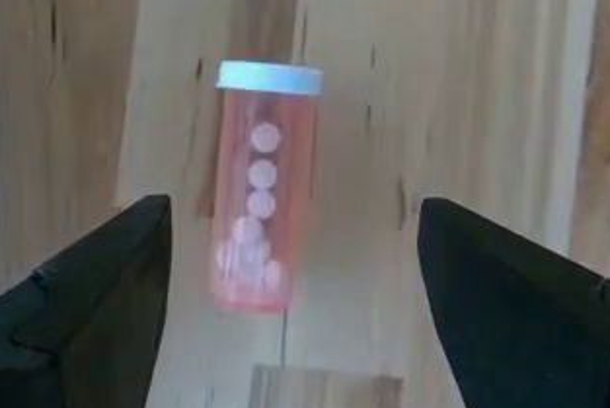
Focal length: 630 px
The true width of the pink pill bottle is 0.027 metres.
